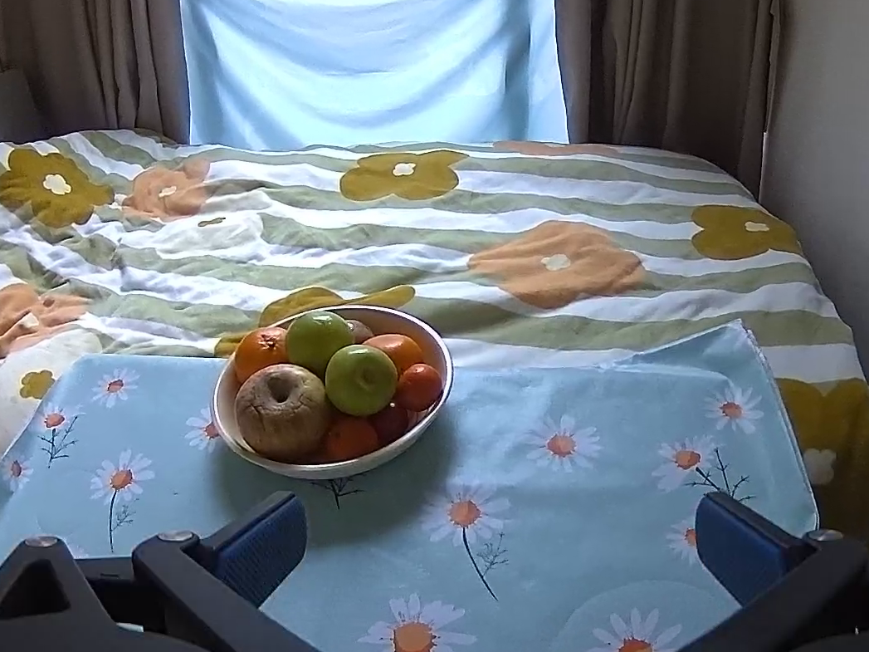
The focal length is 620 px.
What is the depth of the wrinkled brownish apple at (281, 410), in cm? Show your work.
True size ~ 7.3 cm
Endpoints: (264, 367), (301, 460)
Size in the image = sqrt((301 - 264)**2 + (460 - 367)**2) = 100 px
Distance = focal length * true size / size in the image = 620 * 7.3 / 100 = 45.3 cm
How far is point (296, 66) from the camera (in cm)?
157.9
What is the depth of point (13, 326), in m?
0.90
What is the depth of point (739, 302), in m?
0.89
